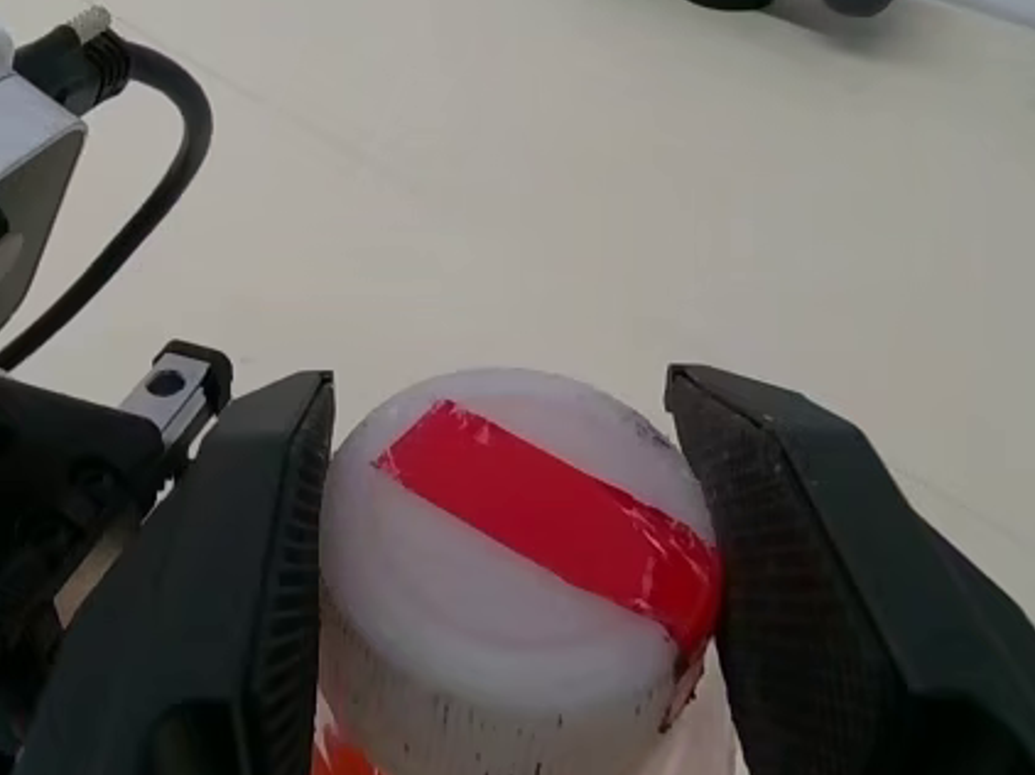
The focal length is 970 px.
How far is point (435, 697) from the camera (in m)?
0.078
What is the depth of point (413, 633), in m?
0.080
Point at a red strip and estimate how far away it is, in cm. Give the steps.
Pixel: (577, 526)
Endpoints: (415, 427), (717, 610)
Apparent size = √((717 - 415)² + (610 - 427)²) = 353 px
Physical size ≈ 3.1 cm
Depth = focal length · physical size / apparent size = 970 · 3.1 / 353 = 8.5 cm
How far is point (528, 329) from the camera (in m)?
0.381
